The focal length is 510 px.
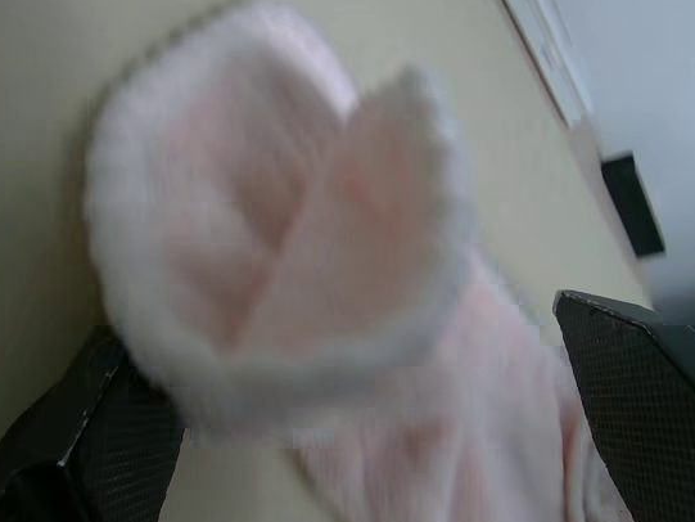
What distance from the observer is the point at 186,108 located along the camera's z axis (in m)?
0.095

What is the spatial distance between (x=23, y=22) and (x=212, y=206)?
4.2 centimetres

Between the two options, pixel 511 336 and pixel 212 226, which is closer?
pixel 212 226

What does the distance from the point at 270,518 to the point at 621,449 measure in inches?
2.55

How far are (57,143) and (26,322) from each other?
2.8 centimetres

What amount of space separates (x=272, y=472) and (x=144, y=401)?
4.4cm

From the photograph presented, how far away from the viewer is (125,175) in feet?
0.261

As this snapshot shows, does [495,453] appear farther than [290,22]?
Yes

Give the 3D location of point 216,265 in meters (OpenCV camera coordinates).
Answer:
(-0.023, 0.001, 0.090)

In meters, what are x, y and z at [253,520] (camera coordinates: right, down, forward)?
(-0.018, 0.049, 0.094)

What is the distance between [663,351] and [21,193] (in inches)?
3.71

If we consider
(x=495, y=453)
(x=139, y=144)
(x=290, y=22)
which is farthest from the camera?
(x=495, y=453)

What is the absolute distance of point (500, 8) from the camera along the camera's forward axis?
1.407 feet

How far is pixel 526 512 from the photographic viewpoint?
0.173 m

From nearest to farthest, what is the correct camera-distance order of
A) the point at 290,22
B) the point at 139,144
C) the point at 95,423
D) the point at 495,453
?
1. the point at 95,423
2. the point at 139,144
3. the point at 290,22
4. the point at 495,453

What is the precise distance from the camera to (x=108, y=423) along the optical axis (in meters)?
0.062

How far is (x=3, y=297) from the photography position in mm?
70

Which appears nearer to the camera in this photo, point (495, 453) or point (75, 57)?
point (75, 57)

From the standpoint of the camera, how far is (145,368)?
0.068 m

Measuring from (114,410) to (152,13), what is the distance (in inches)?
3.11

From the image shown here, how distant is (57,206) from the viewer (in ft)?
0.251

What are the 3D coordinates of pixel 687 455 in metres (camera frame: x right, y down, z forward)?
(0.043, 0.025, 0.064)

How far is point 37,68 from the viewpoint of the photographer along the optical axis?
8.0 cm
